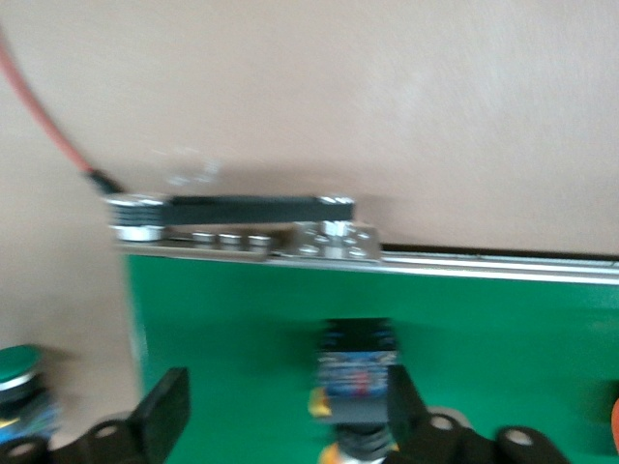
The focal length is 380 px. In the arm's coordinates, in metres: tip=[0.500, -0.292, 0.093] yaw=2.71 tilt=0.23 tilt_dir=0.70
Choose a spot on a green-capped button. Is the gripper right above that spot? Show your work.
Green-capped button: pixel (17, 360)
Where the gripper would land: (298, 339)
Offset right in the picture ≈ -0.221 m
Offset up in the picture ≈ -0.059 m
Picture right, in the arm's axes = (cos(yaw), sin(yaw)) = (cos(2.71), sin(2.71)) = (-0.908, 0.418)
Picture up, in the arm's axes = (-sin(yaw), cos(yaw)) = (-0.418, -0.908)
Move = offset right * picture right + offset up * picture up = -0.221 * (-0.908, 0.418) + (-0.059) * (-0.418, -0.908) = (0.225, -0.039) m
New position = tip + move = (0.500, -0.292) + (0.225, -0.039) = (0.725, -0.331) m
Length of the move = sqrt(0.225^2 + (-0.039)^2) = 0.228 m
Lined up (within 0.02 m)? 0.228 >= 0.02, so no
